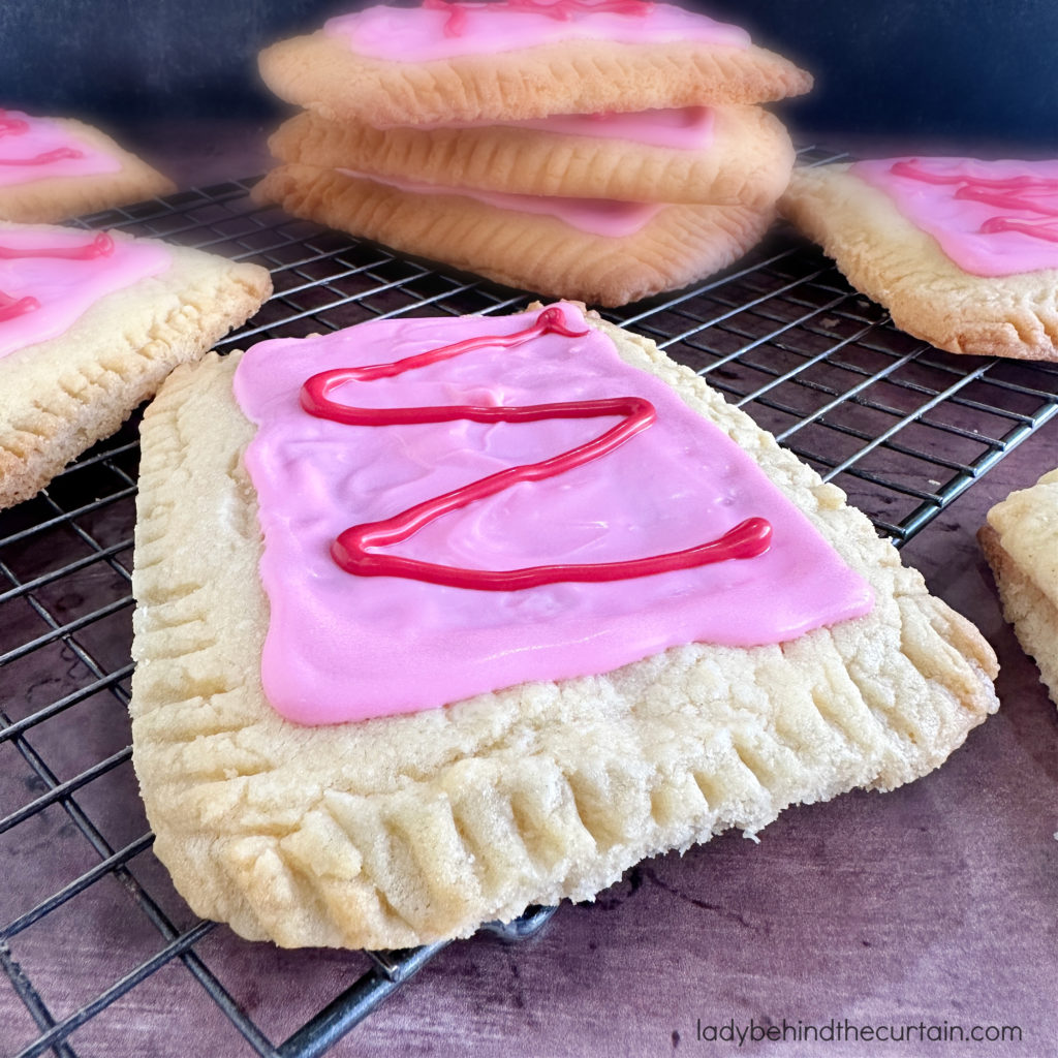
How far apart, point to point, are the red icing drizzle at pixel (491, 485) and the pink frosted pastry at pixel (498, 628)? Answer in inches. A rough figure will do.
1 inch
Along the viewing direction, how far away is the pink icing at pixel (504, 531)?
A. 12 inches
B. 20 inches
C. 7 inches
C
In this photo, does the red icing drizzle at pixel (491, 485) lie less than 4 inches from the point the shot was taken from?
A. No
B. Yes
A
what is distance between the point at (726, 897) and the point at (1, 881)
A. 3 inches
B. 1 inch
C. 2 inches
A
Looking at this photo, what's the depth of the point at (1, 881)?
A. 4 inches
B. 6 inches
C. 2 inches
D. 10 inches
B
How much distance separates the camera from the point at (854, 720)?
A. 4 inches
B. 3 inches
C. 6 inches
C
